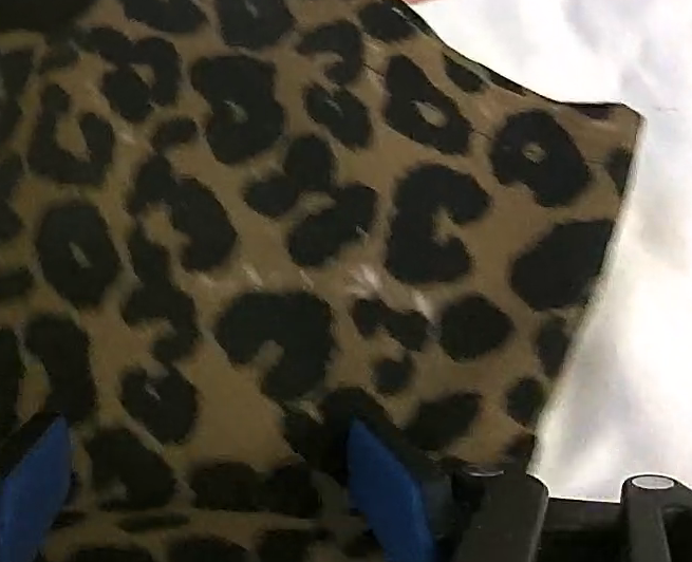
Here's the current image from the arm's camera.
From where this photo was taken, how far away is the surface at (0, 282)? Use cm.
15.3 cm
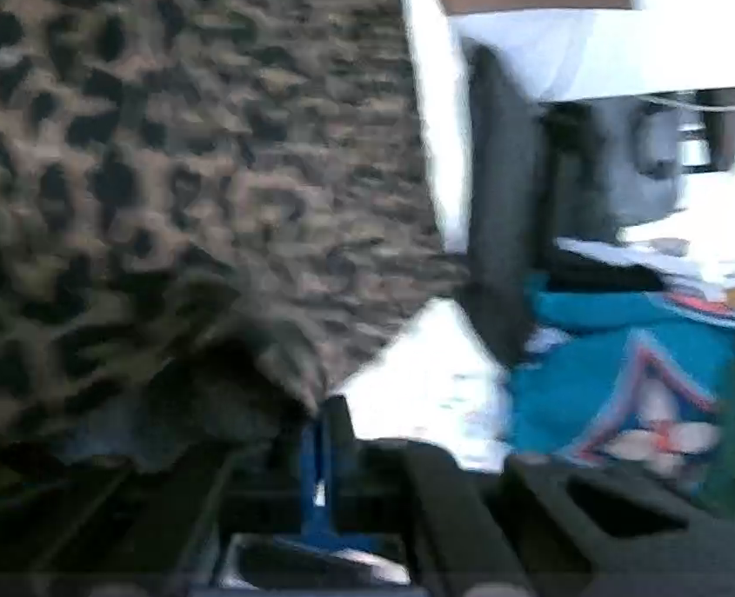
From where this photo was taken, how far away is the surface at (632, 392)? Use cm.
62.7 cm
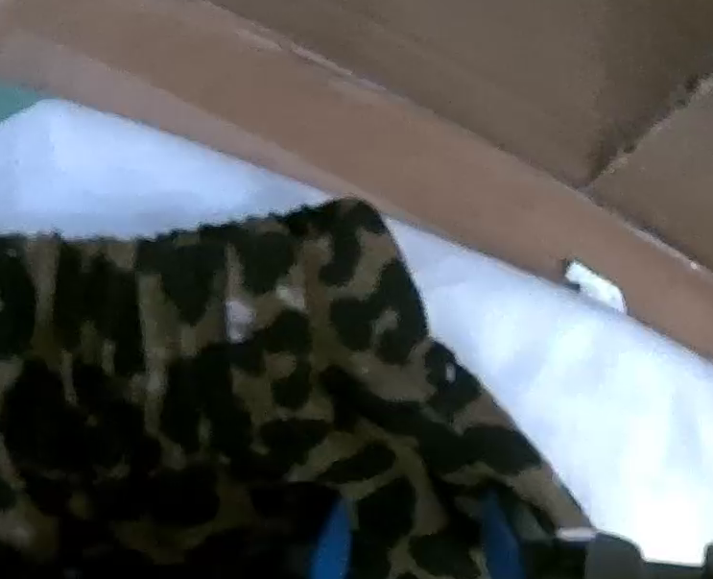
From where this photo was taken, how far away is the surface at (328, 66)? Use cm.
18.9 cm
